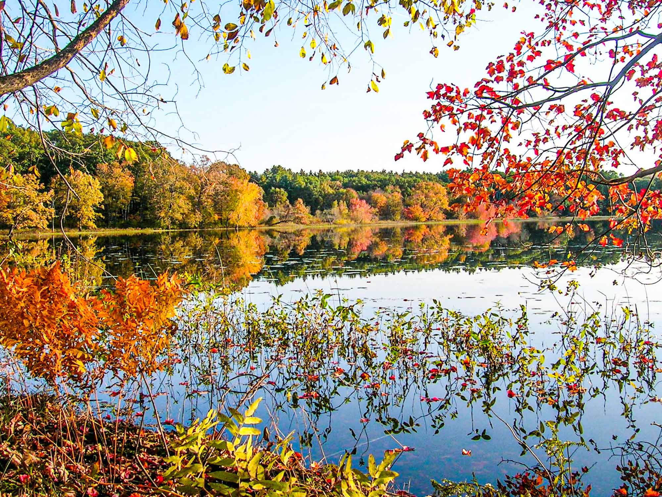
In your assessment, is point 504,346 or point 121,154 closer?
point 121,154

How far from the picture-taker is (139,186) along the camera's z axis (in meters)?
49.4

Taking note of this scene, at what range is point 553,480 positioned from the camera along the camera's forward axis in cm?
367

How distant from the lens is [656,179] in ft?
18.1

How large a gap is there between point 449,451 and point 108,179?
48488 mm

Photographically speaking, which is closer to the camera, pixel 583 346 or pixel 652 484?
pixel 652 484

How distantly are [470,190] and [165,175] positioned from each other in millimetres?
2727

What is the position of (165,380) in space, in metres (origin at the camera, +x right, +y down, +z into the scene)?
(-2.04, 1.63, 6.02)

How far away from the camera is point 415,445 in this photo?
174 inches

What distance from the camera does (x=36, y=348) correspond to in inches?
137

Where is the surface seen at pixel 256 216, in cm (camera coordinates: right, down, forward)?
(-889, -388, 5850)

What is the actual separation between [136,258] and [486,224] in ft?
58.7

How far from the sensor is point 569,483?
3627mm

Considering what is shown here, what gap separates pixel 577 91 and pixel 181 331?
21.4 feet

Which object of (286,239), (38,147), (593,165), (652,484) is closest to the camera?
(652,484)

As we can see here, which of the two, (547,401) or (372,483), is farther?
(547,401)

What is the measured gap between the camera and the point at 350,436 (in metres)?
4.61

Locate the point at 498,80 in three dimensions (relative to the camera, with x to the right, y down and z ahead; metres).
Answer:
(1.66, -1.67, 4.85)

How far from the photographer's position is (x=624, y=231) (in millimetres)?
28922

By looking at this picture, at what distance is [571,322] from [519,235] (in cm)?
2666

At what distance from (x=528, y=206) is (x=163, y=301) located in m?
3.57

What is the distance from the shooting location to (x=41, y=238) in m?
34.5

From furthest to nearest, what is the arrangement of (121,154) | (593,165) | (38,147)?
(38,147), (593,165), (121,154)
